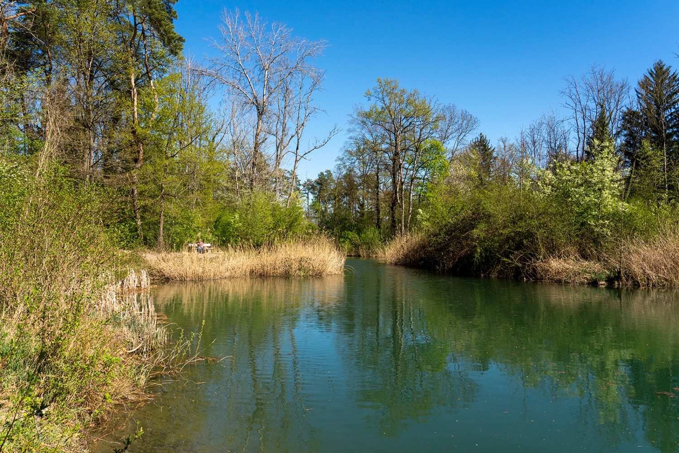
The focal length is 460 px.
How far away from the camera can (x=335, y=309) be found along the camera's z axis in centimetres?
1165

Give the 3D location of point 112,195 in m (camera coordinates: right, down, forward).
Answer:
(-4.32, -0.60, 8.70)

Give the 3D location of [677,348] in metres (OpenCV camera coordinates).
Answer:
(5.65, 2.04, 7.62)

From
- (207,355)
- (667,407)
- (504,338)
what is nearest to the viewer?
(667,407)

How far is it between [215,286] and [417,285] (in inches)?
290

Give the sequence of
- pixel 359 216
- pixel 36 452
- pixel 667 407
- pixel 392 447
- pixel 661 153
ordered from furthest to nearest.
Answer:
1. pixel 359 216
2. pixel 661 153
3. pixel 667 407
4. pixel 392 447
5. pixel 36 452

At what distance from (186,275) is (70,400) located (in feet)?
44.2

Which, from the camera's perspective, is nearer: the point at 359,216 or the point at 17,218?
the point at 17,218

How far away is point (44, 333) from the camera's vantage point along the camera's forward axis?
4.29m

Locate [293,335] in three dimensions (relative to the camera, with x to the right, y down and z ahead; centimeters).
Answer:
(-87, 206, 862)

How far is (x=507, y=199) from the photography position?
20.1 metres

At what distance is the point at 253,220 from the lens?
20875 millimetres

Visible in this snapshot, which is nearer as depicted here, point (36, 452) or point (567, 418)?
point (36, 452)

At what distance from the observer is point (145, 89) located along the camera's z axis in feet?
70.5

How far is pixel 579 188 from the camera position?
18969mm

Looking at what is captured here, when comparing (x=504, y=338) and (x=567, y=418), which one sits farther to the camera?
(x=504, y=338)

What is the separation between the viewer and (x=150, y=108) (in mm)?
21000

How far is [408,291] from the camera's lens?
15469mm

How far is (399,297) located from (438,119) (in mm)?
23187

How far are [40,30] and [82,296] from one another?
885 inches

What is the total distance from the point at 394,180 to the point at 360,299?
23.0 m

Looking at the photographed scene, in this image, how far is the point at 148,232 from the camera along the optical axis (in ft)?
68.7

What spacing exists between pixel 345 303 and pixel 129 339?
733 cm
